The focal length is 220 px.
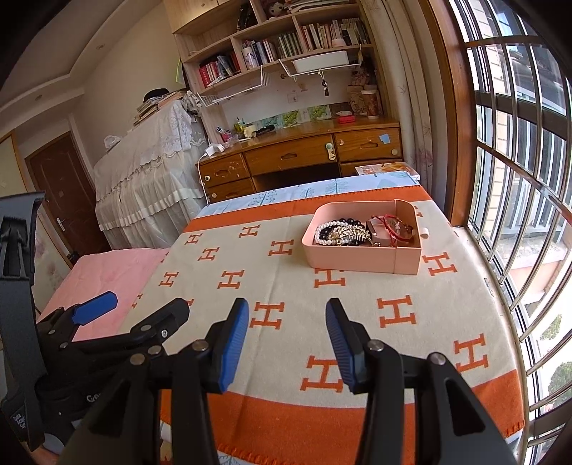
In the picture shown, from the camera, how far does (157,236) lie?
5.020 feet

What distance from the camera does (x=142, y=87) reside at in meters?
1.173

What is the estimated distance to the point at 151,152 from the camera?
4.141 ft

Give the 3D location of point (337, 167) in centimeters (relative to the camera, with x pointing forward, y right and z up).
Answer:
(110.4, 27.1, 42.7)

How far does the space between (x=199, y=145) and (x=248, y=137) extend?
0.355m

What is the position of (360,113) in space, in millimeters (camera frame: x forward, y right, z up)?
(1145, 468, 839)

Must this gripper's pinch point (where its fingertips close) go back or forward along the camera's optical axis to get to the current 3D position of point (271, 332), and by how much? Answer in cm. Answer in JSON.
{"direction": "forward", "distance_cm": 14.5}

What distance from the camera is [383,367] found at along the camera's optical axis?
6.4cm

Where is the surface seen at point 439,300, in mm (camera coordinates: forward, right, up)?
(230, 200, -71)

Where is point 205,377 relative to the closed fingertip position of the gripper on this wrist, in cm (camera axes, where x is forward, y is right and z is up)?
(-6.9, -2.8, -0.8)

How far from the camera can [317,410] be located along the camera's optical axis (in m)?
0.178

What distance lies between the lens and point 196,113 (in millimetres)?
1223

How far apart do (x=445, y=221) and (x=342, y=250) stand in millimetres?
234

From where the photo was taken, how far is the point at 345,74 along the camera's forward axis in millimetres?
1100

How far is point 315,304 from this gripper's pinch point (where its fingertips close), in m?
0.173

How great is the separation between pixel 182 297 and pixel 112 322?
1.648ft

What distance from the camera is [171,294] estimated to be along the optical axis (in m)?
0.393

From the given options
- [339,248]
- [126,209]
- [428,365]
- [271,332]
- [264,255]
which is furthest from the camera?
[126,209]

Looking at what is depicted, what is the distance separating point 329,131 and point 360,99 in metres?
0.450

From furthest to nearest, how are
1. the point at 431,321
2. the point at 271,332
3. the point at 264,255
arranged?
1. the point at 264,255
2. the point at 271,332
3. the point at 431,321

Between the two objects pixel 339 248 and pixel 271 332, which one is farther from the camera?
pixel 339 248

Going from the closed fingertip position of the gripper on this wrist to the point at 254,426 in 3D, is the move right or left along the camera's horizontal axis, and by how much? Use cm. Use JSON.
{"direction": "left", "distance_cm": 3.6}

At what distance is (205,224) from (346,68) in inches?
54.14

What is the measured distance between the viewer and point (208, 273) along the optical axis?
16.35 inches

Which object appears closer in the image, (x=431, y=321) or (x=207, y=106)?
(x=431, y=321)

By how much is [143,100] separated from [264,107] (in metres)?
1.019

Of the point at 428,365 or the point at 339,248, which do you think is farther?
the point at 339,248
